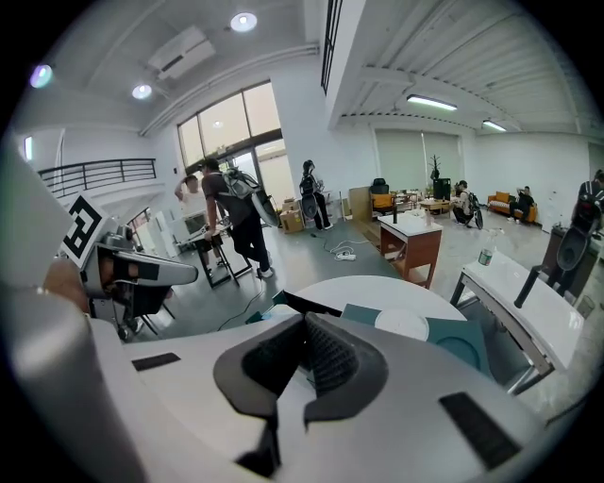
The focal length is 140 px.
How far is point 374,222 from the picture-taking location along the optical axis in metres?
3.76

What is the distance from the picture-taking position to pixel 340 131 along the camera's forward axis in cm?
329.9

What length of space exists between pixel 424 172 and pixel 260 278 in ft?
18.26

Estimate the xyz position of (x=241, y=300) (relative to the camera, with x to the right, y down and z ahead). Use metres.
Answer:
(-0.752, 0.651, 1.532)

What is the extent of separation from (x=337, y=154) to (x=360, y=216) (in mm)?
1908

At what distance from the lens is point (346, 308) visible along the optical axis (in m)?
0.26

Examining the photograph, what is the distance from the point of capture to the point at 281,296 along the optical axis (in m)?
0.38

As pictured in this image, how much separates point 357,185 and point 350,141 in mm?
1254

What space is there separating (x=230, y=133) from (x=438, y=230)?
565.6 cm

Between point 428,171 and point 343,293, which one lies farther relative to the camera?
point 428,171

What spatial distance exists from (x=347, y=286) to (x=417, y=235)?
1103 mm

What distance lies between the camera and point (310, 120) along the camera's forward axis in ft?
10.57

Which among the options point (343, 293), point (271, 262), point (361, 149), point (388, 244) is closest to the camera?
point (343, 293)

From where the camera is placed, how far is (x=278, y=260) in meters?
2.30

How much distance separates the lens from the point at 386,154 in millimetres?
3489

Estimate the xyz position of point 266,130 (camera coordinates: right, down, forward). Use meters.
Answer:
(-1.188, -3.499, 3.623)

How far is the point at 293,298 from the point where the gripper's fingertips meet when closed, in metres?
0.30

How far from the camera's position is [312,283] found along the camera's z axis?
1583mm

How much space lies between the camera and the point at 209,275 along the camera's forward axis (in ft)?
6.05

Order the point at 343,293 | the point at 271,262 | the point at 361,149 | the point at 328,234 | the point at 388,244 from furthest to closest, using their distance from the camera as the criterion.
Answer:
the point at 361,149
the point at 328,234
the point at 271,262
the point at 388,244
the point at 343,293

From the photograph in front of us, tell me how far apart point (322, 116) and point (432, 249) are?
4.21 metres

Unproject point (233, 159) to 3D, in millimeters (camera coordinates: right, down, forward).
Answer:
(-2328, -2758, 3961)

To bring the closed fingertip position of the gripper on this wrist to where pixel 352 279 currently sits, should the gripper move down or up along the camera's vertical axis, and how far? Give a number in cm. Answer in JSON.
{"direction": "down", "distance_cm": 5.7}

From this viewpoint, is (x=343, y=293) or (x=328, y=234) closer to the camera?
(x=343, y=293)

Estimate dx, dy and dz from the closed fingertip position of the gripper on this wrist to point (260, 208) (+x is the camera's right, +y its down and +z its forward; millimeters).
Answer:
(-458, -421, 1299)

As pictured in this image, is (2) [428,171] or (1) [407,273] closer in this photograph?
(1) [407,273]

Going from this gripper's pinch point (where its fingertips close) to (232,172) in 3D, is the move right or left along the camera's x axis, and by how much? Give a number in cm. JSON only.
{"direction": "left", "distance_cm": 74.0}
